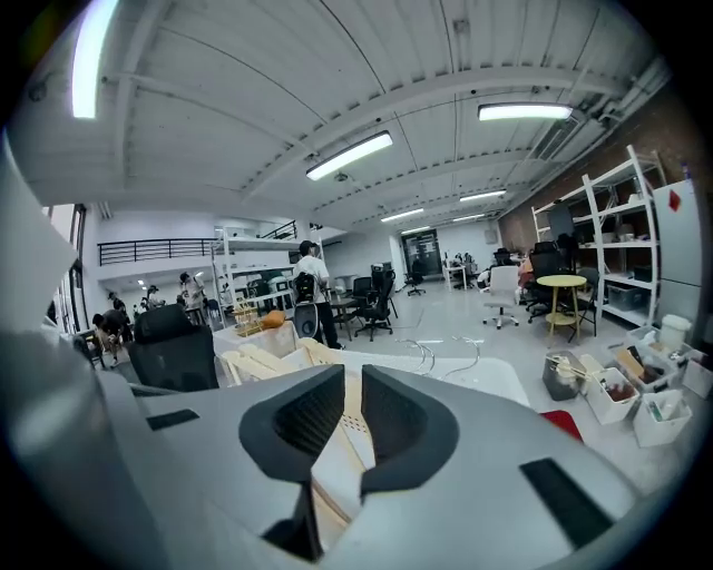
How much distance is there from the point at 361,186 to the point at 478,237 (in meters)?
3.82

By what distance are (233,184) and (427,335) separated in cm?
404.5

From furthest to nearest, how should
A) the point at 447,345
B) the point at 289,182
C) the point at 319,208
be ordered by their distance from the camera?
the point at 319,208 > the point at 289,182 > the point at 447,345

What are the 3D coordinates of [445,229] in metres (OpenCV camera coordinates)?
(2.783, -1.641, 4.740)

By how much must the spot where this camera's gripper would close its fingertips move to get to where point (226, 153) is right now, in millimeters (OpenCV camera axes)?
(-1608, -1684, 1376)

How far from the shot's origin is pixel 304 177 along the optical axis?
259.3 centimetres

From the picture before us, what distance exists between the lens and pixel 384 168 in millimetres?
2720

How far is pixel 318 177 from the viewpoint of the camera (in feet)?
6.87

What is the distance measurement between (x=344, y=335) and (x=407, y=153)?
3.39 metres

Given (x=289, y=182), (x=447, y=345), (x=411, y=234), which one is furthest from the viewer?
(x=411, y=234)

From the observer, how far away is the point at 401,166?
2.68 m

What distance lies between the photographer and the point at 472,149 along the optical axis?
6.697ft

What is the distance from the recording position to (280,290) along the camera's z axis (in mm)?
2842

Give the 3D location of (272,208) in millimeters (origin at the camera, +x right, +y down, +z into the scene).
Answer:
(-1827, -1632, 3319)

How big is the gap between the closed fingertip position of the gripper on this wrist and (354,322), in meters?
3.67

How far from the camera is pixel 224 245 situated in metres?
1.95

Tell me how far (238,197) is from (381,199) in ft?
10.95

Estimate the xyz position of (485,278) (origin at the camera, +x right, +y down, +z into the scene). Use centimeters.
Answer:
(348.4, -10.2, 386.6)

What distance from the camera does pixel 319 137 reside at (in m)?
1.59

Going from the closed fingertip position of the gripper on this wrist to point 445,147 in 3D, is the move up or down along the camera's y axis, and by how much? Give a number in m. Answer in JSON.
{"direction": "up", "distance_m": 2.228}

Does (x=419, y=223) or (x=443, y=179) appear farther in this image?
(x=419, y=223)

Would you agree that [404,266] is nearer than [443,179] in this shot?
No

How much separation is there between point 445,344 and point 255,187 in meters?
3.81

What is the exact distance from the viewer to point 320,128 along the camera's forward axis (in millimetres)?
1555

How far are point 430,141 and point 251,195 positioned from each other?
303.1 centimetres

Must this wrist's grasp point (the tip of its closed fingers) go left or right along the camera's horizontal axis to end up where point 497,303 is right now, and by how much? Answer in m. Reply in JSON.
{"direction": "right", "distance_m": 2.109}
